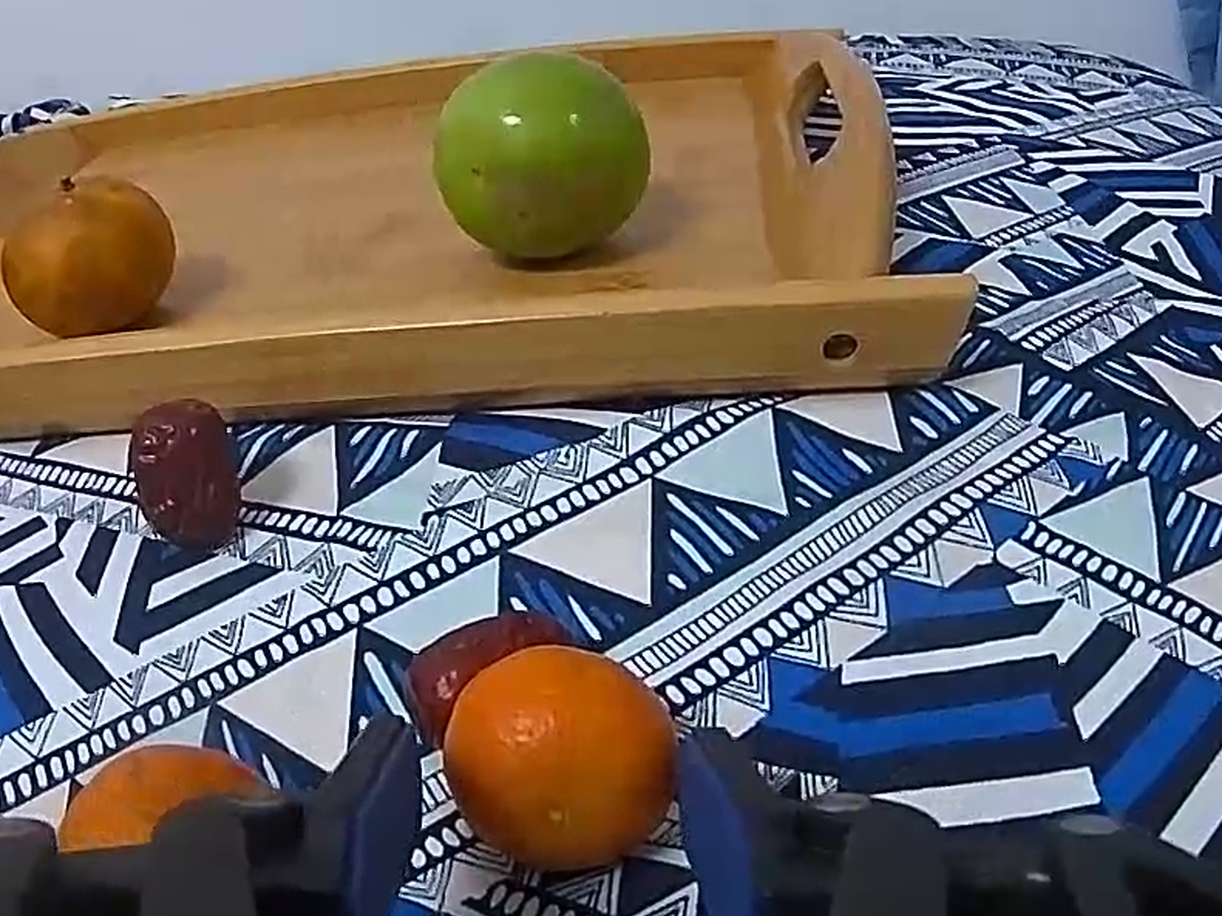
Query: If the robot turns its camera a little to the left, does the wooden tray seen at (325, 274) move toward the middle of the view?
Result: Yes
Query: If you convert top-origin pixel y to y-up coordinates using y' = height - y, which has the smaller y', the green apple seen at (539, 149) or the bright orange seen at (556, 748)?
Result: The bright orange
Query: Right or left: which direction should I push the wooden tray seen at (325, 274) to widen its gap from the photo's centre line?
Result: Left
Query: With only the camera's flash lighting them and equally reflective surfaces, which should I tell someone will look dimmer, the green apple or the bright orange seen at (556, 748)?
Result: The green apple
